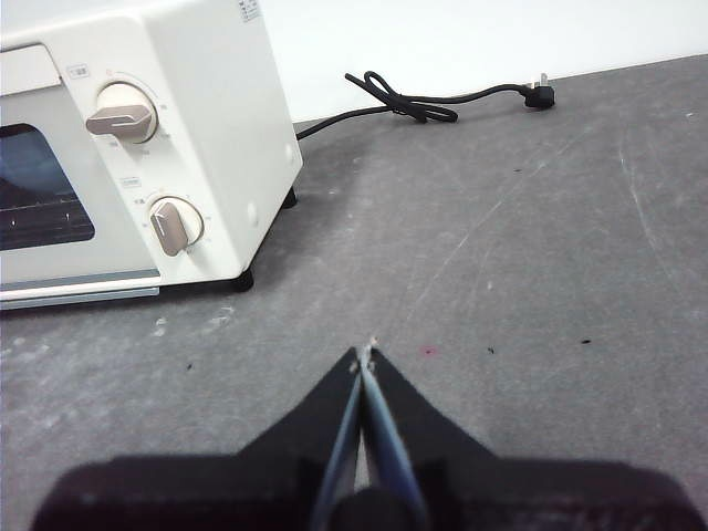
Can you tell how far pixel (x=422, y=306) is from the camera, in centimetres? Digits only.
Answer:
33.8
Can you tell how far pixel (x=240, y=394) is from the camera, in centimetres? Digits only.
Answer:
30.0
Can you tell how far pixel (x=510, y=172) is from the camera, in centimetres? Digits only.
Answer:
48.6
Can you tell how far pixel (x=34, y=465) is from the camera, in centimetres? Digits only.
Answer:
28.3
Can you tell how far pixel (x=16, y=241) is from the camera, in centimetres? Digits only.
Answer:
37.2
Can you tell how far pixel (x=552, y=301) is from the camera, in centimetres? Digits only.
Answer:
31.7
